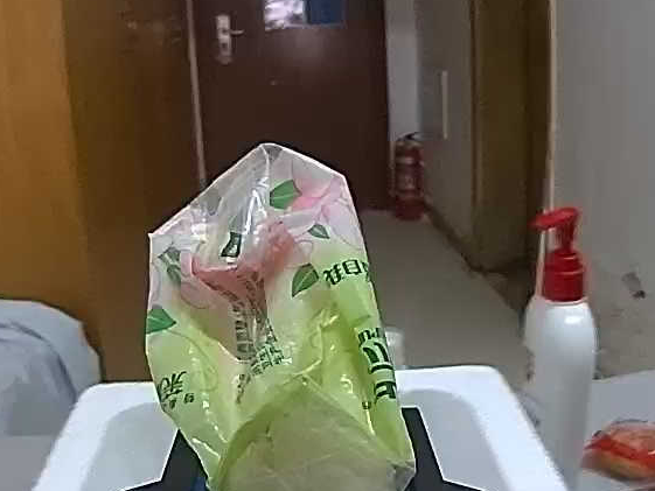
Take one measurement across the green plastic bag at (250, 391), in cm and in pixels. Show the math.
Physical size ≈ 3.7 cm
Edges: (160, 407), (395, 367)
Apparent size = sqrt((395 - 160)^2 + (407 - 367)^2) = 238 px
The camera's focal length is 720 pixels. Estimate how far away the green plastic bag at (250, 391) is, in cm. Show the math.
Distance = focal length * physical size / apparent size = 720 * 3.7 / 238 = 11.2 cm
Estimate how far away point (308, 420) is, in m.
0.10
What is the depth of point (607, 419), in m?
0.53
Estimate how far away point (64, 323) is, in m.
1.38
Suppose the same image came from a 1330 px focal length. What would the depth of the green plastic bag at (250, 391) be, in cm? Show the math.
Distance = focal length * physical size / apparent size = 1330 * 3.7 / 238 = 20.7 cm
